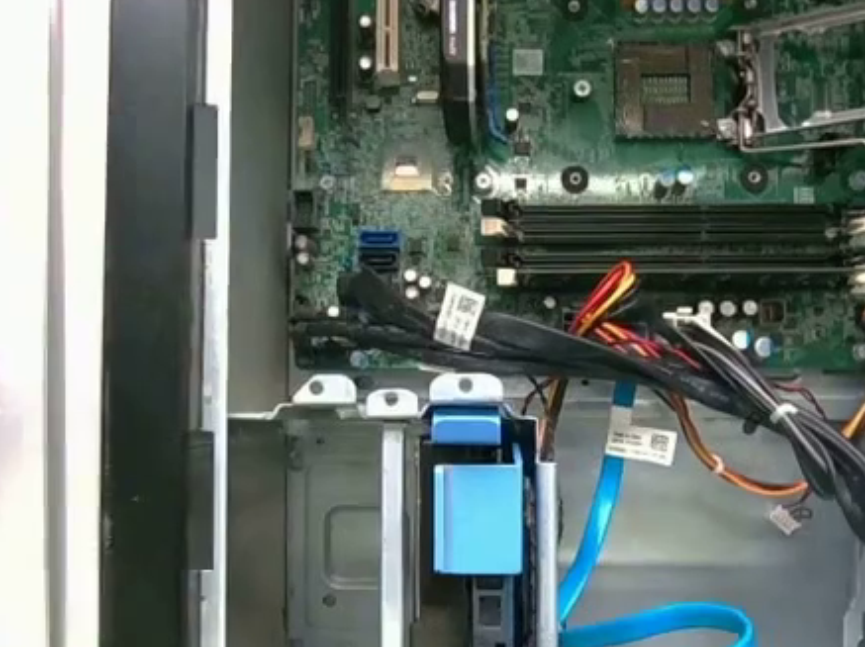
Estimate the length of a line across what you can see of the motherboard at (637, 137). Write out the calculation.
Actual span ~ 22.5 cm
Edge pixels: (295, 137), (844, 137)
Span in pixels = 844 - 295 = 549 px
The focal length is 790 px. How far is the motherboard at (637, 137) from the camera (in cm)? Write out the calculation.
Distance from the camera = focal length * actual span / span in pixels = 790 * 22.5 / 549 = 32.4 cm
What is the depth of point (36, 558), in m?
0.35
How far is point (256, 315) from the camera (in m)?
0.28
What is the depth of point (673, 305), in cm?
31.9
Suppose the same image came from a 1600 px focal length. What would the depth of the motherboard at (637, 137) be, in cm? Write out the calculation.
Distance from the camera = focal length * actual span / span in pixels = 1600 * 22.5 / 549 = 65.6 cm
